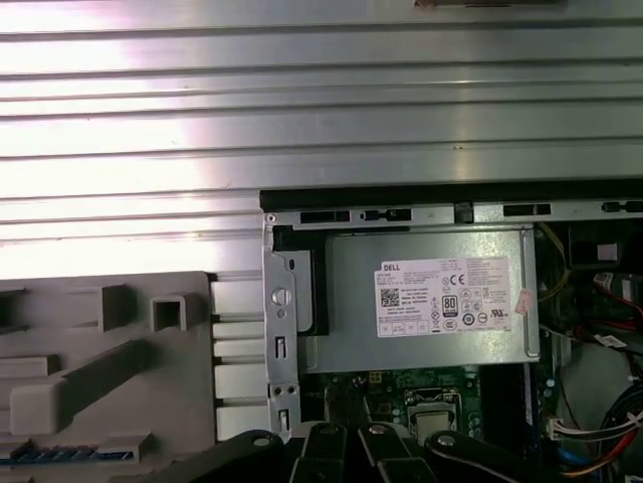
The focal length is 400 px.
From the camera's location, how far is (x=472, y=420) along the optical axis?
0.363 m

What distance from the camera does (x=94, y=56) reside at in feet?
1.259

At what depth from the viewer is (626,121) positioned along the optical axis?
39.2cm

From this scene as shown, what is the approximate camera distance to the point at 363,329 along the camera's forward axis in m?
0.224

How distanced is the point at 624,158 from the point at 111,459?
21.96 inches

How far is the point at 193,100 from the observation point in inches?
15.12

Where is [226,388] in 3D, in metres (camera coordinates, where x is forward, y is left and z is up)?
(0.376, 0.089, -0.134)

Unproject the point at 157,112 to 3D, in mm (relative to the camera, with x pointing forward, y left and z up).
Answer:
(383, 158, 130)

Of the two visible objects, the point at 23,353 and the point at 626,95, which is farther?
the point at 626,95

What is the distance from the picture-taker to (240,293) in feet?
1.245

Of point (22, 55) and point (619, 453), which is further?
point (22, 55)

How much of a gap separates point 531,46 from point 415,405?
14.40 inches

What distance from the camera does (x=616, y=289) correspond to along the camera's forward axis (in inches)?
12.43

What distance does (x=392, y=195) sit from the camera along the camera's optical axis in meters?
0.215

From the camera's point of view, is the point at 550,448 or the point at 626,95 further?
the point at 626,95

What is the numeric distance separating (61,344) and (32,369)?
0.098ft

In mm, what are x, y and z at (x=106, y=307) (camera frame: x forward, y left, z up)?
(337, 182, -52)

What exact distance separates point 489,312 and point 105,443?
0.344m

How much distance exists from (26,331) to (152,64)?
279 millimetres

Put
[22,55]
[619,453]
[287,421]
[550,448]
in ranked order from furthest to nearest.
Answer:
[22,55]
[550,448]
[619,453]
[287,421]

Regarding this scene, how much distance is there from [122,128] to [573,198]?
38.0cm

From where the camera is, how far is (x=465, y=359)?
0.225 metres

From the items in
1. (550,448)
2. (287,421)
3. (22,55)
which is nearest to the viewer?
(287,421)
